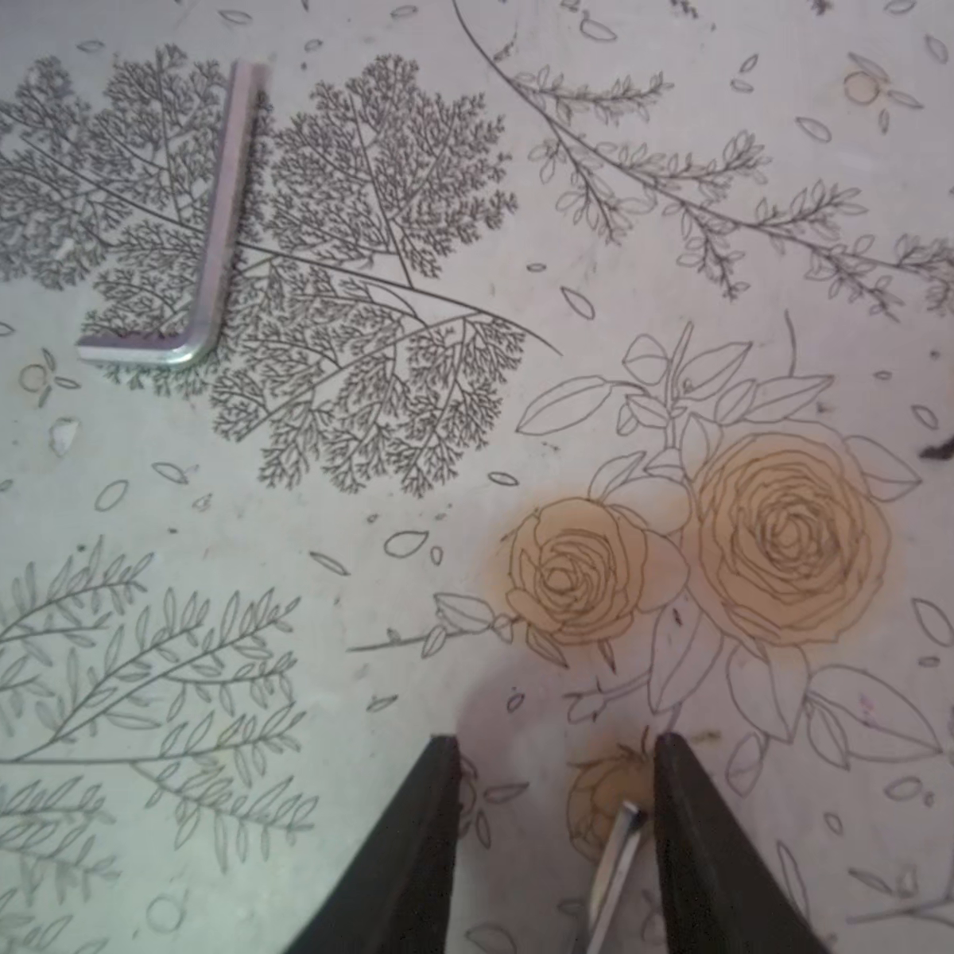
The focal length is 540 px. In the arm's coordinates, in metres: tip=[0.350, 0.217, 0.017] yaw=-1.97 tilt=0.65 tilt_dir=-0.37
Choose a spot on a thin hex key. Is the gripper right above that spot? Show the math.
Thin hex key: pixel (614, 859)
Where the gripper would land: (550, 761)
Error right in the picture ≈ 0.011 m
Error up in the picture ≈ -0.016 m
Picture right, in the arm's axes = (cos(yaw), sin(yaw)) = (cos(-1.97), sin(-1.97)) = (-0.389, -0.921)
Picture up, in the arm's axes = (-sin(yaw), cos(yaw)) = (0.921, -0.389)
Move = error right × picture right + error up × picture up = 0.011 × (-0.389, -0.921) + (-0.016) × (0.921, -0.389) = (-0.019, -0.004) m
Target = tip + move = (0.350, 0.217) + (-0.019, -0.004) = (0.331, 0.213) m
Distance to move = √((-0.019)² + (-0.004)²) = 0.019 m
Lined up (within 0.02 m)? 0.019 < 0.02, so yes
